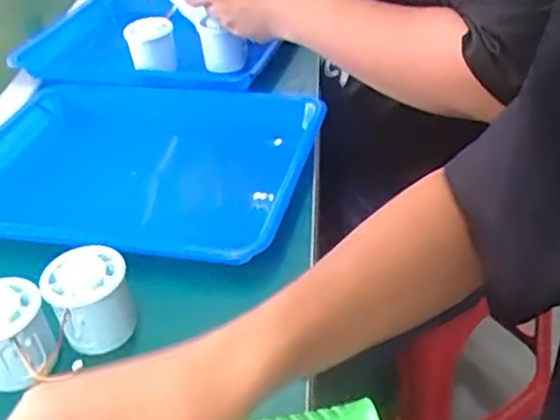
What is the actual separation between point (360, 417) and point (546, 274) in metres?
0.130

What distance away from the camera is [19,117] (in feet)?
2.391

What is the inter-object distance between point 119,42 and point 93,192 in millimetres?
340

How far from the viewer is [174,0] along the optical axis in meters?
0.814

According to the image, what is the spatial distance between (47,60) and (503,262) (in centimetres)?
76.7

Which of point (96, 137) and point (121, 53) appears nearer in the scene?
point (96, 137)

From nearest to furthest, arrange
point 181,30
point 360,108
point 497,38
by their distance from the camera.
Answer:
1. point 497,38
2. point 360,108
3. point 181,30

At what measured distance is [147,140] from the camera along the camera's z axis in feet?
2.583

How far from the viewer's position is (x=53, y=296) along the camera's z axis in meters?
0.443

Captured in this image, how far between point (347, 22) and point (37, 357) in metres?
0.382

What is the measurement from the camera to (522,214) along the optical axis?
0.331 metres

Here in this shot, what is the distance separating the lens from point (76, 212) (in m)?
0.784

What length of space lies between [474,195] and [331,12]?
298mm

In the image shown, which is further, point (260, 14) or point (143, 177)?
point (143, 177)

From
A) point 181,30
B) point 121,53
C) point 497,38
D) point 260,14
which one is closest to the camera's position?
point 497,38

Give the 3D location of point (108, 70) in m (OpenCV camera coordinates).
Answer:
(-0.276, -0.225, 1.079)

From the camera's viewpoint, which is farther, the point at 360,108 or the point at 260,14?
the point at 360,108

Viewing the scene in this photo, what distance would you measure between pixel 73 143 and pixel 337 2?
34.8 cm

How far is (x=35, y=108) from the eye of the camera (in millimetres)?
747

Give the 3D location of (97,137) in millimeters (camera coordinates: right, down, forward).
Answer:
(-212, -85, 774)

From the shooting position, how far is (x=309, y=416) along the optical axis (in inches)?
14.99

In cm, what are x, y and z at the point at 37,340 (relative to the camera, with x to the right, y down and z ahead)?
(-16.0, 8.6, 44.0)

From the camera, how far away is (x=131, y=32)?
0.813 metres
